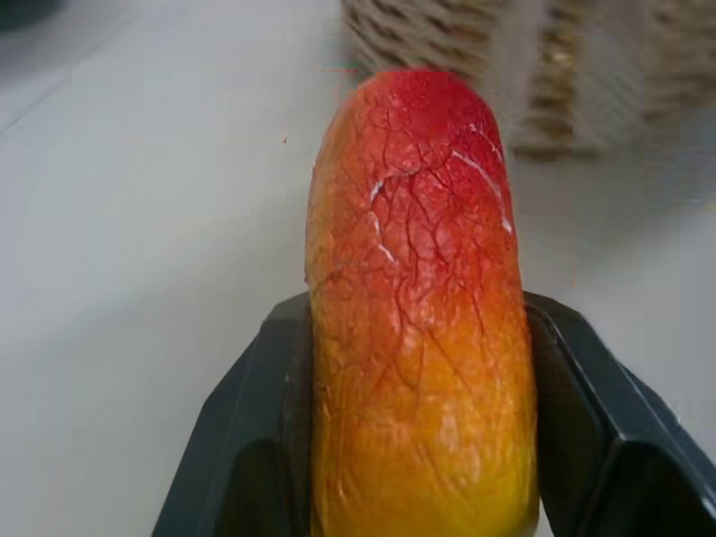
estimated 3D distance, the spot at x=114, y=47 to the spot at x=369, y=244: 28cm
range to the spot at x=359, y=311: 7cm
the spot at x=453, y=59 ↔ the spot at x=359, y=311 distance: 13cm
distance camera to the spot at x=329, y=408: 7cm
